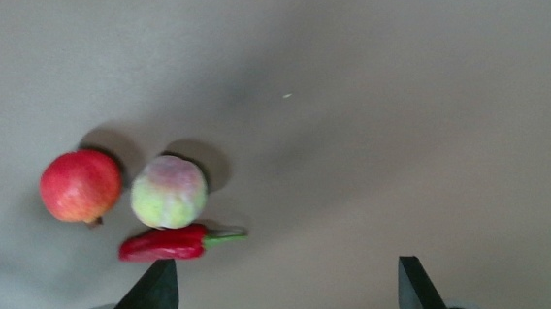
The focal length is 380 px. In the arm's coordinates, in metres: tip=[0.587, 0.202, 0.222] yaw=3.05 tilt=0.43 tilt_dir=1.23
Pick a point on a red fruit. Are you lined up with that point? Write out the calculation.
Red fruit: at (81, 186)
Going straight down, the gripper lands at: (324, 69)
Offset right in the picture ~ -0.247 m
Offset up in the picture ~ -0.112 m
Picture right, in the arm's axes = (cos(yaw), sin(yaw)) = (cos(3.05), sin(3.05)) = (-0.996, 0.091)
Picture up, in the arm's axes = (-sin(yaw), cos(yaw)) = (-0.091, -0.996)
Move = offset right * picture right + offset up * picture up = -0.247 * (-0.996, 0.091) + (-0.112) * (-0.091, -0.996) = (0.256, 0.089) m
New position = tip + move = (0.587, 0.202) + (0.256, 0.089) = (0.843, 0.291) m
Distance to move = sqrt(0.256**2 + 0.089**2) = 0.271 m
Lined up (within 0.02 m)? 0.271 >= 0.02, so no
